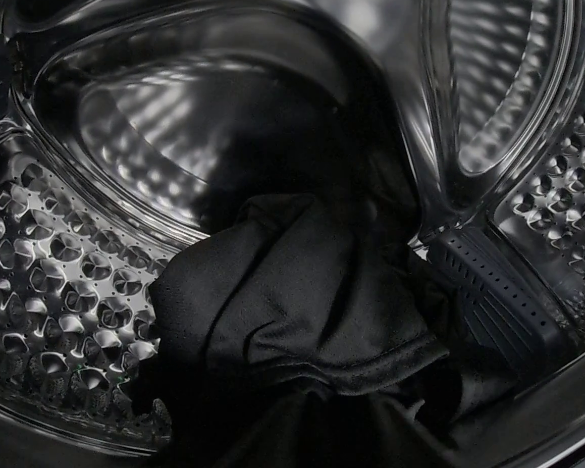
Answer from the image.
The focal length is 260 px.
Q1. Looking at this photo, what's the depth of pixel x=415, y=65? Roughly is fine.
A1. 155 mm

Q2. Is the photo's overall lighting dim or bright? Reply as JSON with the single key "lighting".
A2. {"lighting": "dim"}

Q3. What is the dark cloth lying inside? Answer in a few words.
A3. A metal washing machine drum

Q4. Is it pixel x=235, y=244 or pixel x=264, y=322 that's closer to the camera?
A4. pixel x=264, y=322

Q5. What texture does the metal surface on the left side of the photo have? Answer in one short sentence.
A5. It is covered in a repeating pattern of shiny raised bumps or dimples with small holes.

